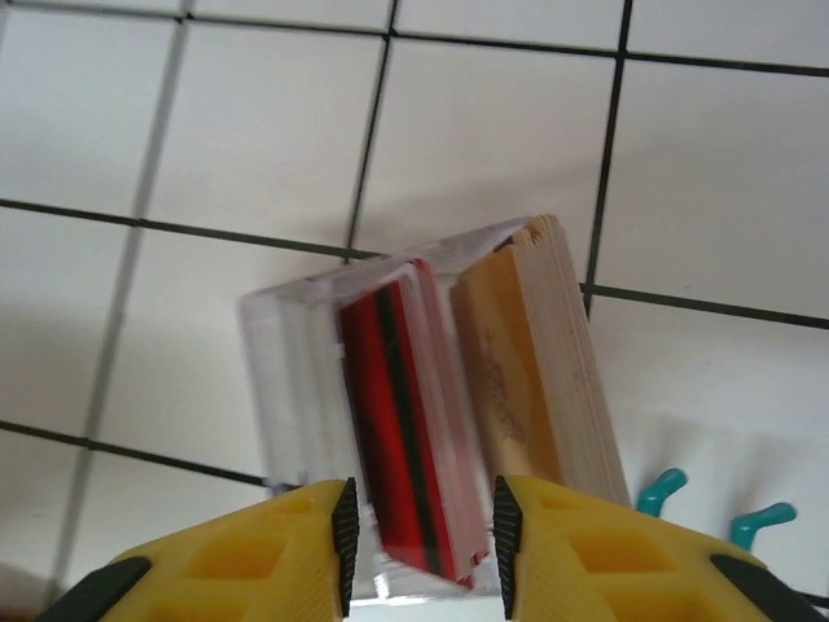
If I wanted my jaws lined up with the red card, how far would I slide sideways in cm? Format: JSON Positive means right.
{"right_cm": -0.7}

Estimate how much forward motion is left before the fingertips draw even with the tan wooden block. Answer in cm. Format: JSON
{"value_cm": 4.1}

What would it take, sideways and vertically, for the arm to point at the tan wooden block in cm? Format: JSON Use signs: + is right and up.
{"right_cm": 2.6, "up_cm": 0.5}

